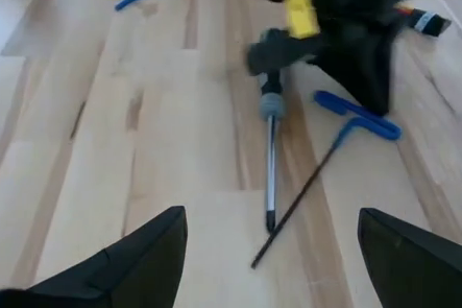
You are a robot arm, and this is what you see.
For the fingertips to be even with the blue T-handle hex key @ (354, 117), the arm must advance 0.188 metres.
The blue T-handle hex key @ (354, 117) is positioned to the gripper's right.
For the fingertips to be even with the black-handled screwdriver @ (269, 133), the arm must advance 0.162 metres.
